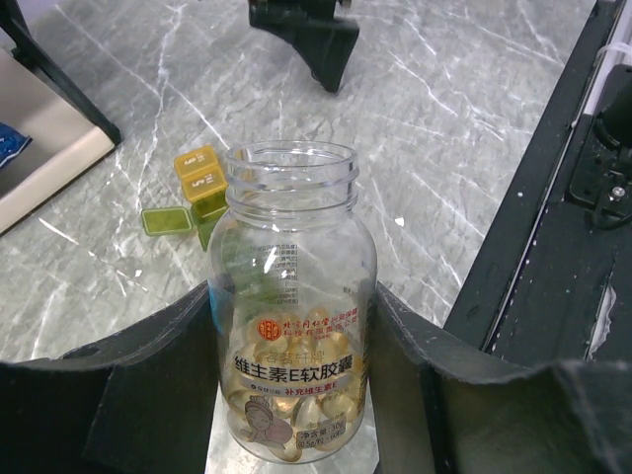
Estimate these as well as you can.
Q: Say whether the spot at <115, 450> sits closer to the lens than the spot at <251, 426> does.
A: yes
Q: How distant is the spot at <115, 450> from the spot at <69, 37>, in centimetres?
A: 65.9 centimetres
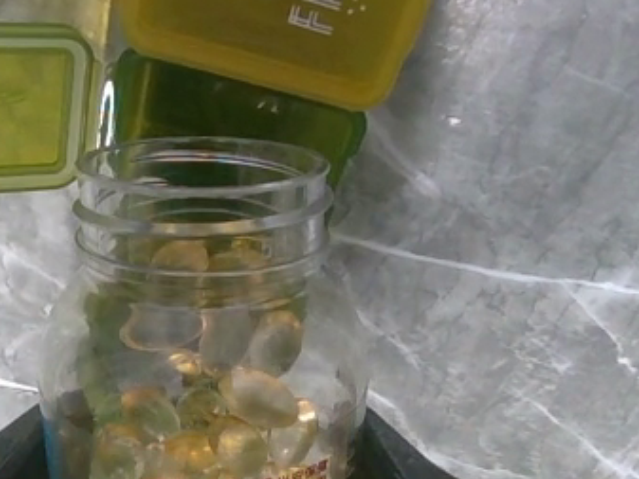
Q: Say whether the spot at <380, 250> sits closer to the lens than the spot at <120, 455> does.
A: no
Q: How distant is the spot at <203, 159> from the spot at <569, 453>, in centimetres?
A: 14.6 centimetres
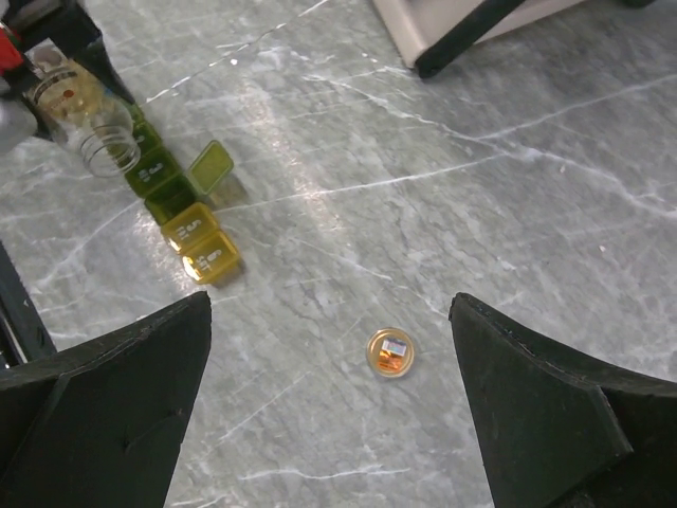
Q: Say whether the spot at <420, 49> sits closer to the lens than the spot at <113, 436> does.
A: no
Q: How distant is the spot at <44, 150> from the spot at <477, 486>, in centimetres?
A: 46.5 centimetres
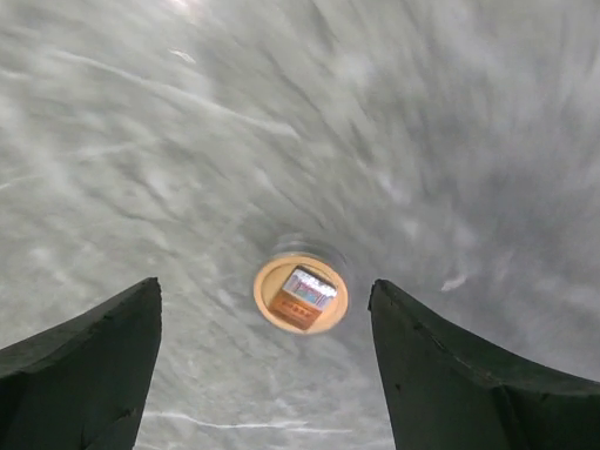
Q: Say whether the spot at <251, 203> sits closer to the lens than the spot at <19, 335> does.
A: yes
Q: How distant is the spot at <389, 344> from the spot at <283, 5>, in centimetres?
A: 10.6 centimetres
